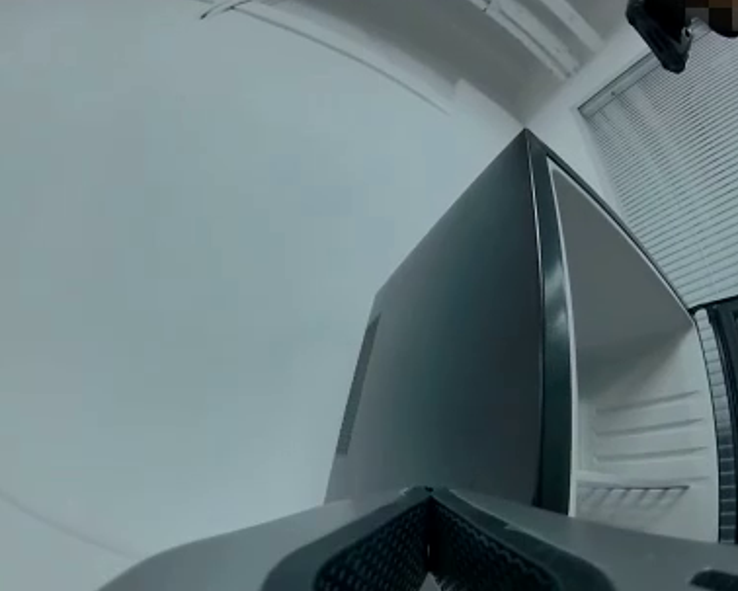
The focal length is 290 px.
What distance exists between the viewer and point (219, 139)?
0.595 m

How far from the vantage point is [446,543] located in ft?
0.252

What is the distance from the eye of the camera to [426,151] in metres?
0.841

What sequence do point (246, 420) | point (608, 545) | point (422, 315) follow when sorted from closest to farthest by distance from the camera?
point (608, 545) < point (422, 315) < point (246, 420)

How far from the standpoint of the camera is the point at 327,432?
41.6cm

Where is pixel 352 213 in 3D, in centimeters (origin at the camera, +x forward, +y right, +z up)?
(62.7, -3.7, 17.3)

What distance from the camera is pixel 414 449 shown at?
0.181m

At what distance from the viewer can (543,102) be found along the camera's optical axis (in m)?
1.234

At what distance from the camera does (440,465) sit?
146mm

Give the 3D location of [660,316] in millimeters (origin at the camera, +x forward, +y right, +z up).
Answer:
(285, 395, -14)

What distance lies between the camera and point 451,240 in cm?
27.2

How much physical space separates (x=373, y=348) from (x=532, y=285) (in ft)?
0.921

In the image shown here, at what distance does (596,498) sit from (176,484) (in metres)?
0.617

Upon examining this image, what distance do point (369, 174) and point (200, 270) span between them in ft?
1.422

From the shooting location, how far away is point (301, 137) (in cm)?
67.6

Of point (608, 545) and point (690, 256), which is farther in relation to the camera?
point (690, 256)

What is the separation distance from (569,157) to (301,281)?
104.5 cm

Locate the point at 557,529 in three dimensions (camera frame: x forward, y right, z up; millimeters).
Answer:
(54, 50, -63)

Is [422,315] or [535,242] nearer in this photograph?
[535,242]

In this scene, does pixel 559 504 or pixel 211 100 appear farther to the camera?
pixel 211 100

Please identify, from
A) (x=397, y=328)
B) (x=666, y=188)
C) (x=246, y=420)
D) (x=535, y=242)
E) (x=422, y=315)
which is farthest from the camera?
(x=666, y=188)

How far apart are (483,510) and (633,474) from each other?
434 millimetres

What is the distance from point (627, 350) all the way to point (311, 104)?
908 millimetres
